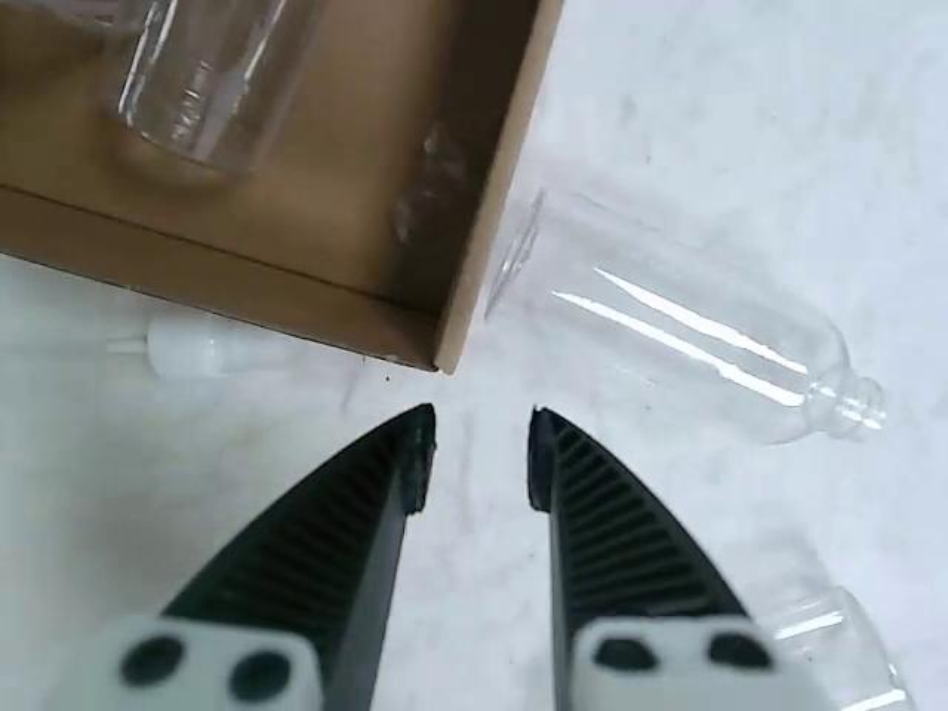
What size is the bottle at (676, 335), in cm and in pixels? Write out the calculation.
Actual size: about 12.8 cm
Edge pixels: (505, 257), (879, 429)
Size in pixels = sqrt((879 - 505)^2 + (429 - 257)^2) = 412 px
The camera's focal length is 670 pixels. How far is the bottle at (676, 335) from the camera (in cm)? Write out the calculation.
Distance = focal length * actual size / size in pixels = 670 * 12.8 / 412 = 20.8 cm
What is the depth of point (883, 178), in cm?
18.9
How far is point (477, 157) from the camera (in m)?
0.193
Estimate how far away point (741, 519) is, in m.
0.223
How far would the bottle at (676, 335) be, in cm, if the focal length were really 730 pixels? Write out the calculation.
Distance = focal length * actual size / size in pixels = 730 * 12.8 / 412 = 22.7 cm
